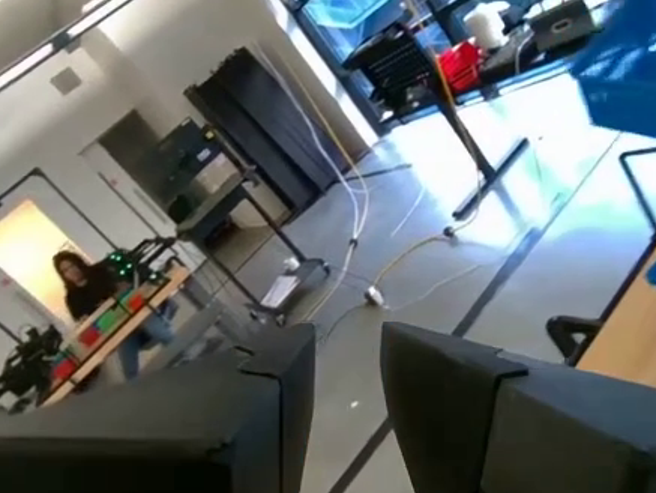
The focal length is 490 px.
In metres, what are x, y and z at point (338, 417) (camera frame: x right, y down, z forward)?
(0.045, 0.776, 2.186)

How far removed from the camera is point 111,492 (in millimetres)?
34

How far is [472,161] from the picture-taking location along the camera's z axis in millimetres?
3595

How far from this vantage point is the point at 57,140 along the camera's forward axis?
3602 millimetres

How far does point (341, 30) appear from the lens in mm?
3900

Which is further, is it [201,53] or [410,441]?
[201,53]

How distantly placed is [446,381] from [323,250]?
3706mm

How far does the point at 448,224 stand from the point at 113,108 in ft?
8.823

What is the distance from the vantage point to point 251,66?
4140 mm

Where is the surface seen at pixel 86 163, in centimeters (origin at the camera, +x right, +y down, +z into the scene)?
(-187.8, -64.6, 366.7)

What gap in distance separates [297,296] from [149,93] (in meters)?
2.049

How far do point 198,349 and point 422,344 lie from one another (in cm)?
319.6

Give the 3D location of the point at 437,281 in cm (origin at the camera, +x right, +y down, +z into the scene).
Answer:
(59.4, 19.5, 268.0)

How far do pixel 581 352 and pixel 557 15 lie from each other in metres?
1.769

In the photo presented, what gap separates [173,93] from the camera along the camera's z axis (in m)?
3.944

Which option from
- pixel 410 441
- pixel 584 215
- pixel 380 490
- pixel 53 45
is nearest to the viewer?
pixel 410 441

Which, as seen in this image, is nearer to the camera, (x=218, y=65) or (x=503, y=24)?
(x=503, y=24)

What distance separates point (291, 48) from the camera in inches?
166.74

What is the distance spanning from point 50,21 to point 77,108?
0.612 m

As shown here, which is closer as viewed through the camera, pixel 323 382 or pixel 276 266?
pixel 323 382

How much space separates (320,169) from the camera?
4490 mm

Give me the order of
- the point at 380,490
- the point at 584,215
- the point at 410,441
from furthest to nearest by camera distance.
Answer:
the point at 584,215 > the point at 380,490 > the point at 410,441

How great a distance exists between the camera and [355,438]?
201.8 cm
